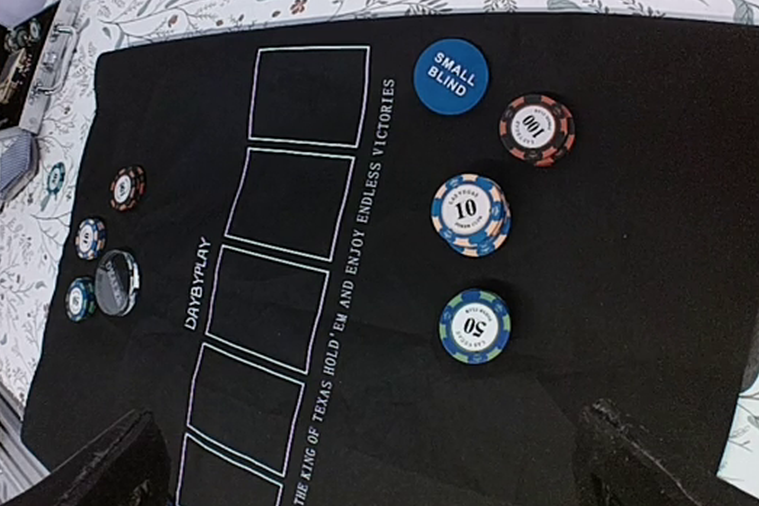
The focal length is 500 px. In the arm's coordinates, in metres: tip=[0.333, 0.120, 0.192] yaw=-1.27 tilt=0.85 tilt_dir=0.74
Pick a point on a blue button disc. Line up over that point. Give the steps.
Blue button disc: at (453, 74)
Where the gripper would land: (516, 371)
Error right in the image ~ -0.019 m
Error up in the image ~ 0.179 m
Image right, in the arm's axes = (cos(yaw), sin(yaw)) = (cos(-1.27), sin(-1.27)) = (0.296, -0.955)
Image up, in the arm's axes = (-sin(yaw), cos(yaw)) = (0.955, 0.296)
Move = error right * image right + error up * image up = -0.019 * (0.296, -0.955) + 0.179 * (0.955, 0.296) = (0.165, 0.071) m
Target = tip + move = (0.333, 0.120) + (0.165, 0.071) = (0.498, 0.191) m
Length of the move = sqrt(0.165**2 + 0.071**2) = 0.180 m
Lined up already (within 0.02 m)? 0.180 >= 0.02, so no
